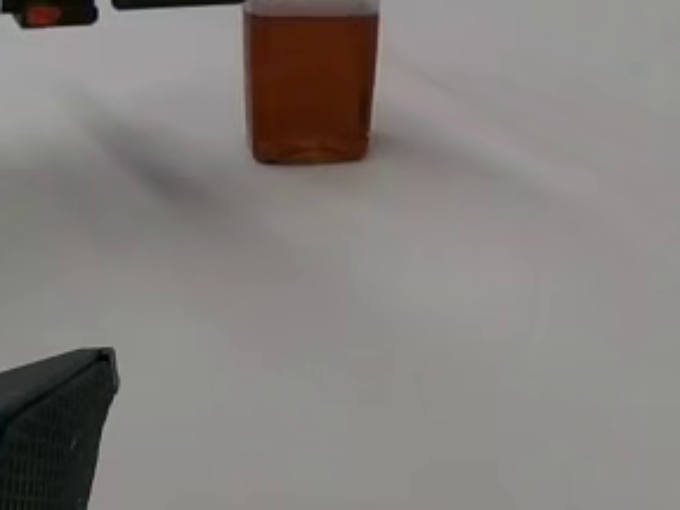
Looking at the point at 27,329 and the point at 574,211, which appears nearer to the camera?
the point at 27,329

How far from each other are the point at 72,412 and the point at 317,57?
296 mm

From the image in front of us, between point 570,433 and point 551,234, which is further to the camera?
point 551,234

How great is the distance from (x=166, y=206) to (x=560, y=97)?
213 millimetres

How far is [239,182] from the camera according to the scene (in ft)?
1.23

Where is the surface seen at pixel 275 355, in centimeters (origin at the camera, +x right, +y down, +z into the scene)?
(-1.9, 3.0, 27.8)

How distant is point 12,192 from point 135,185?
47 millimetres

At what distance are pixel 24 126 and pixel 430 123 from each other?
0.18 meters

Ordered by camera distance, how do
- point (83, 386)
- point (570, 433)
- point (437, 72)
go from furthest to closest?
point (437, 72) → point (570, 433) → point (83, 386)

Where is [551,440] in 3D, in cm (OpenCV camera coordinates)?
(5.6, 5.0, 24.7)

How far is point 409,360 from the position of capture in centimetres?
27.7

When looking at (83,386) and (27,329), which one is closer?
(83,386)

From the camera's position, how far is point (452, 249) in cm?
33.5

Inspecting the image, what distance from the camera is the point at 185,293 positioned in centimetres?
30.5

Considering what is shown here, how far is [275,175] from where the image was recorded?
38.3 cm

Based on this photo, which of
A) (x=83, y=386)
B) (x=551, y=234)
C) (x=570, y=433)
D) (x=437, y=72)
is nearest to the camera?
(x=83, y=386)

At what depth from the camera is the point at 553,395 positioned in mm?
264

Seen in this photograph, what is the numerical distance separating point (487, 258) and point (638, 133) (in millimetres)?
141

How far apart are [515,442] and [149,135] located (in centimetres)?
23.3

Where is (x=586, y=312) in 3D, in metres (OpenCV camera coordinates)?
(0.080, 0.019, 0.301)

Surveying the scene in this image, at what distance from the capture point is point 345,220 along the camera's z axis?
1.151 feet

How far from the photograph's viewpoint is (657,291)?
0.31 m

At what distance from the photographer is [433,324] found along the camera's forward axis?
29.4cm
